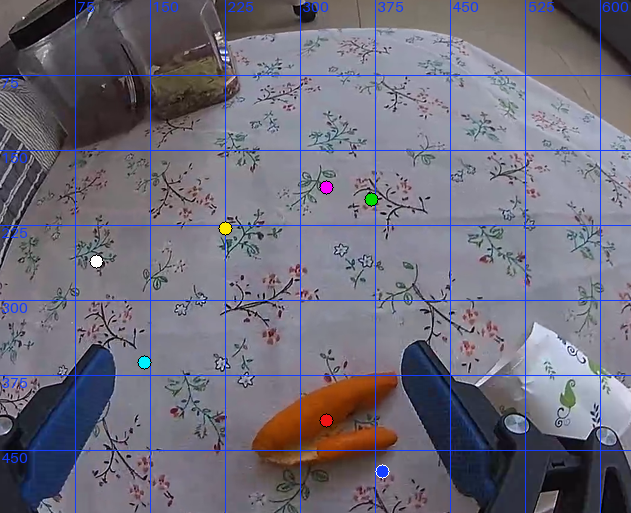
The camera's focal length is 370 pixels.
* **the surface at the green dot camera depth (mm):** 253
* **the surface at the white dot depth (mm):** 250
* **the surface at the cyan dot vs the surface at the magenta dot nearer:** surface at the cyan dot
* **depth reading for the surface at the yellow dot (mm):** 253
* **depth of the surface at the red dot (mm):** 172
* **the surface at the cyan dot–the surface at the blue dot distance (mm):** 158
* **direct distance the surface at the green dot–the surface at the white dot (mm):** 213
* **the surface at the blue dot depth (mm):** 170
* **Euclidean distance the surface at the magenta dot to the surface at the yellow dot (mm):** 77
